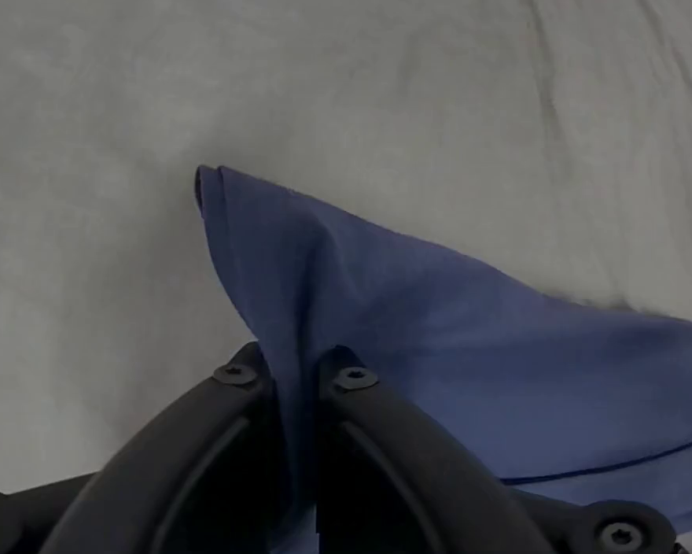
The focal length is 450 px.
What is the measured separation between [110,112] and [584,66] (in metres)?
0.385

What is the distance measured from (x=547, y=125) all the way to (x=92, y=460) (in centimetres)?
33.8

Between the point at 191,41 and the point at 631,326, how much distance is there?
31.8 centimetres

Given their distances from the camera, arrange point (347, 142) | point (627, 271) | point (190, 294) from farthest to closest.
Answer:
point (627, 271), point (347, 142), point (190, 294)

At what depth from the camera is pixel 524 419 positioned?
21.8 centimetres

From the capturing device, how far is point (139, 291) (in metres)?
0.181

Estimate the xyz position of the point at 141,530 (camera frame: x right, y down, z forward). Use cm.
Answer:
(-2.6, 3.6, 5.2)

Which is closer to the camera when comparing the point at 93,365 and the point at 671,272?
the point at 93,365

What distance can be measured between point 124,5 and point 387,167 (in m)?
0.191

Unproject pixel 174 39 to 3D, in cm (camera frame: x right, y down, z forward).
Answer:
(-10.0, -13.3, 21.9)

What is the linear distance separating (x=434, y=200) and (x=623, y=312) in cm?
15.1

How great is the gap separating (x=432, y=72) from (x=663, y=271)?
0.235 m

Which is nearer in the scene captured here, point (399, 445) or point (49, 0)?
point (399, 445)

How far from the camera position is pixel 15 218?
16.7 cm

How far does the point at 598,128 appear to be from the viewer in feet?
1.039

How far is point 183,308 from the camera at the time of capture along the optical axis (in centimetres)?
18.6

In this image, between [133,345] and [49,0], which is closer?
[133,345]

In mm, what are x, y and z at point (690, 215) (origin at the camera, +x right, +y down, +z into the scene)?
(314, -32, 333)

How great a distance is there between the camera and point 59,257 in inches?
6.75

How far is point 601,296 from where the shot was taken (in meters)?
0.266

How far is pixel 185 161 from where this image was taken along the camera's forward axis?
203mm

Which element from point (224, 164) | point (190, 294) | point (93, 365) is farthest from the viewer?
point (224, 164)

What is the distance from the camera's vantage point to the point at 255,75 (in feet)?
0.755
